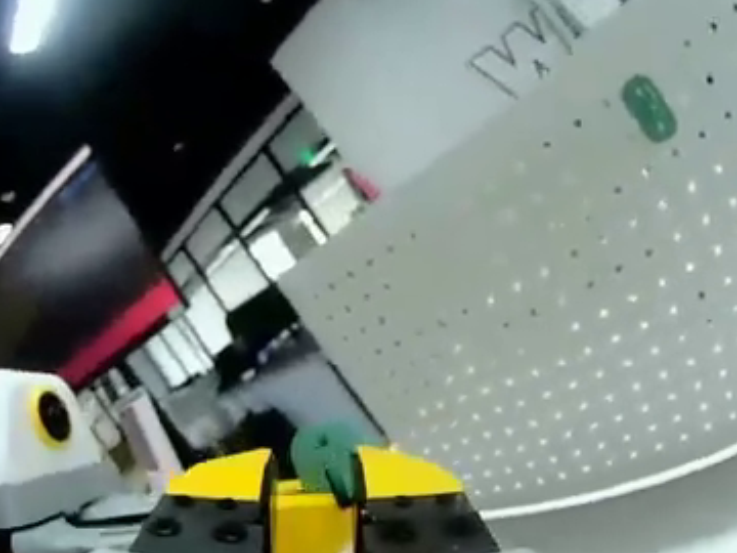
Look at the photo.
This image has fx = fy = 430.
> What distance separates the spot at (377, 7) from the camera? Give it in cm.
It's about 263.3cm away.
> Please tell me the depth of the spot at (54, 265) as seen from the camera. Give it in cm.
63.9cm, roughly.
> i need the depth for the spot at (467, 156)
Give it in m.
About 0.301m from the camera.
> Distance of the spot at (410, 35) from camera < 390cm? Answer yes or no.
Yes.
